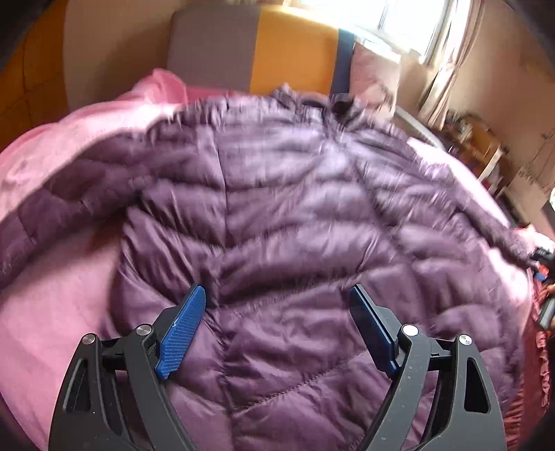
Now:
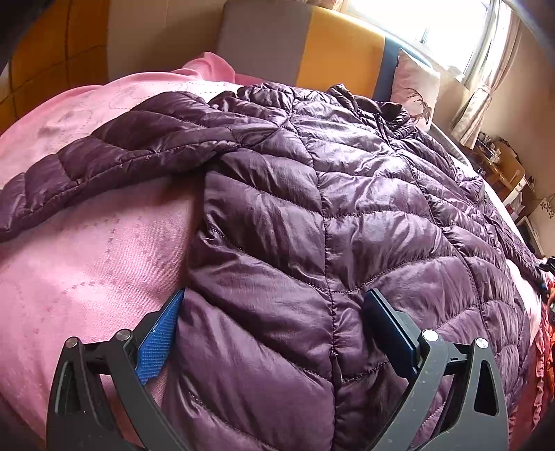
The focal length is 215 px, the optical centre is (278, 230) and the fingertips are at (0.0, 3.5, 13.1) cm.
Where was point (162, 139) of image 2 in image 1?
[91, 187]
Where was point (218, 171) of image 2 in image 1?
[135, 211]
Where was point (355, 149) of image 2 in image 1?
[284, 156]
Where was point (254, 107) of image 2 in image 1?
[176, 134]
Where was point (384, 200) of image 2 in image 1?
[301, 212]
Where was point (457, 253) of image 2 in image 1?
[401, 260]
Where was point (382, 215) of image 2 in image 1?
[294, 233]
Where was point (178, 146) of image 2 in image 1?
[102, 193]
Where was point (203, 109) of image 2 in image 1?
[129, 147]
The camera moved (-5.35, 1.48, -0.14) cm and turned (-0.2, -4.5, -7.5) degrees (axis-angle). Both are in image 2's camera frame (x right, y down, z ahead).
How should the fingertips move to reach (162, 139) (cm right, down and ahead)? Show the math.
In image 1: (91, 187)
Lens distortion: too large to triangulate
Depth ≈ 14.0 cm
Right of the camera ≈ -9.1 cm
Down from the camera ≈ -7.2 cm
Offset = (right, down, depth) - fingertips = (-9.1, -7.2, 14.0) - (0.0, 3.5, 13.1) = (-9.1, -10.7, 0.9) cm
Between the fingers? no
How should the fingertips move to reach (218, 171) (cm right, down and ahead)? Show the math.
In image 1: (135, 211)
Lens distortion: too large to triangulate
Depth ≈ 15.3 cm
Right of the camera ≈ -4.5 cm
Down from the camera ≈ -4.5 cm
Offset = (right, down, depth) - fingertips = (-4.5, -4.5, 15.3) - (0.0, 3.5, 13.1) = (-4.5, -8.0, 2.2) cm
Between the fingers? no
